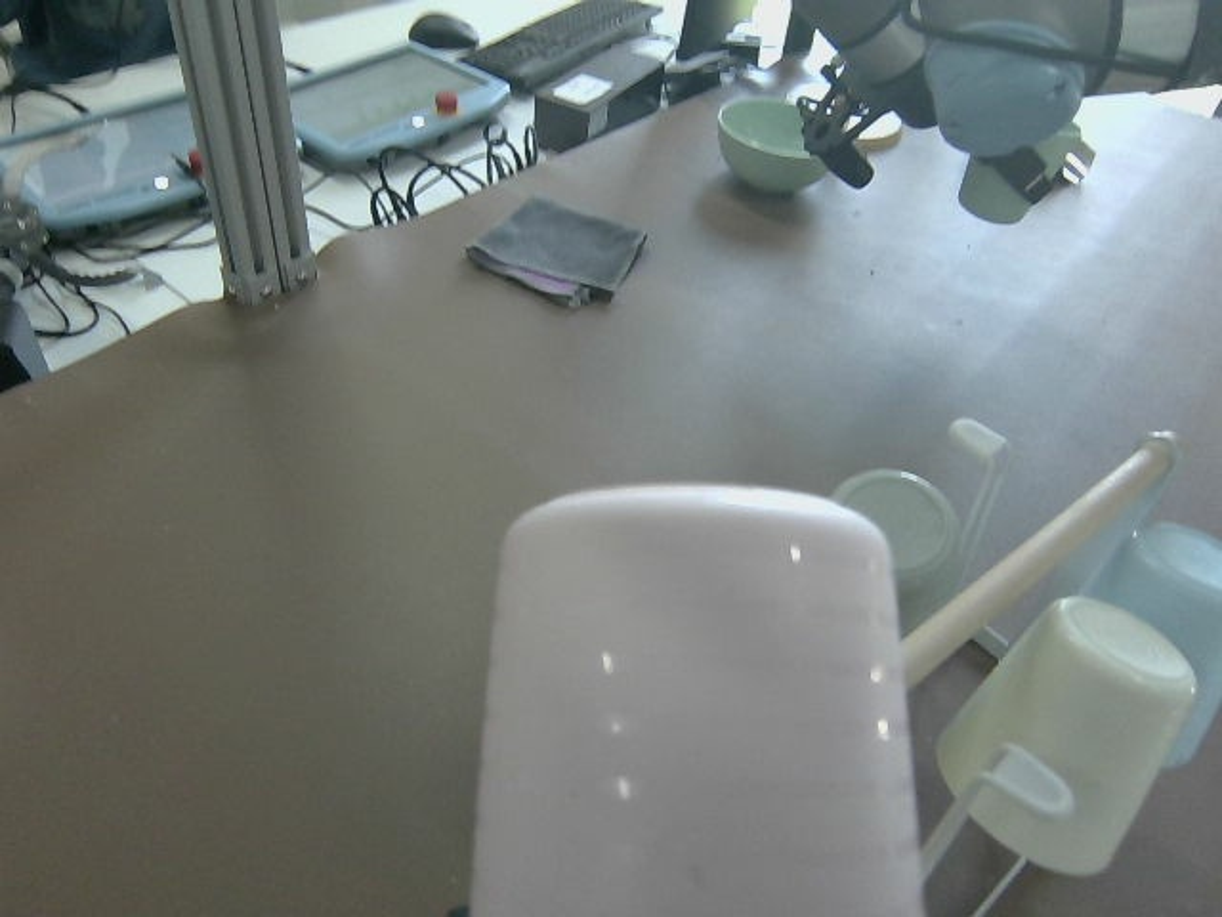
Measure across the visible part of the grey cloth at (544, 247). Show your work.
Real span ≈ 13.0 cm
Opposite edges: (490, 229), (624, 275)
Span in the image = sqrt((624 - 490)^2 + (275 - 229)^2) = 142 px
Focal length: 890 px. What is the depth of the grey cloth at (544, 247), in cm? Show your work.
Distance = focal length * real span / span in the image = 890 * 13.0 / 142 = 81.5 cm
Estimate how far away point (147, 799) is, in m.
0.414
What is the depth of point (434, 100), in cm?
117.1
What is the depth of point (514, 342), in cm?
70.0
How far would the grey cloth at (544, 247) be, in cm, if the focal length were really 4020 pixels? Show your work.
Distance = focal length * real span / span in the image = 4020 * 13.0 / 142 = 368.0 cm
